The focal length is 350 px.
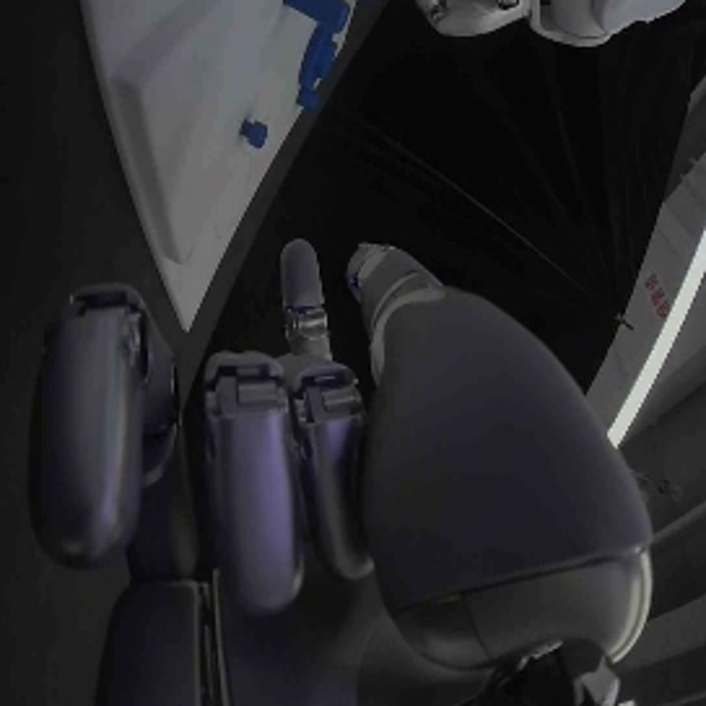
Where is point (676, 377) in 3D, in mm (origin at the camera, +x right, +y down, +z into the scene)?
(2126, 180, 1707)

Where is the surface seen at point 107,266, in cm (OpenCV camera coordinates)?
(-11.4, -3.0, 13.9)

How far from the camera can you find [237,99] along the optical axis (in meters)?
0.161

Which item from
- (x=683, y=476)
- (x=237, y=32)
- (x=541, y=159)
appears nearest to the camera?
(x=237, y=32)

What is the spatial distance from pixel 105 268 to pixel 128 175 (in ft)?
0.125

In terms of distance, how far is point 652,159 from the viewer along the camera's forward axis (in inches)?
32.69

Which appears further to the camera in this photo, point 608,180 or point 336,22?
point 608,180

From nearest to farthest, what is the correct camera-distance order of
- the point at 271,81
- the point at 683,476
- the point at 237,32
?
the point at 237,32
the point at 271,81
the point at 683,476

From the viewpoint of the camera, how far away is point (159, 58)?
9.0 centimetres

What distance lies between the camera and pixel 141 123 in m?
0.097

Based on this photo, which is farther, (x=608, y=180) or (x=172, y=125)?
(x=608, y=180)

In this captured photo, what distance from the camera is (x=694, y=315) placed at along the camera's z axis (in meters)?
1.615

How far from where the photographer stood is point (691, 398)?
1.710m

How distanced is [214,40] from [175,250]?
0.084 m

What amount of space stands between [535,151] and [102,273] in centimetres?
93.7

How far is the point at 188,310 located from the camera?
0.851ft

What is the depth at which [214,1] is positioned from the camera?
101mm

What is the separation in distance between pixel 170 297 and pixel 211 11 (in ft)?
0.500

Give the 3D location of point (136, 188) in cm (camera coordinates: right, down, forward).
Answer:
(-9.4, -5.4, 12.8)

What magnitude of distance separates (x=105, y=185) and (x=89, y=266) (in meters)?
0.028

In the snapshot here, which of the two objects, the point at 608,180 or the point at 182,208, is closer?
the point at 182,208

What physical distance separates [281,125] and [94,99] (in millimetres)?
235

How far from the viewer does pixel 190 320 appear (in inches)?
10.83
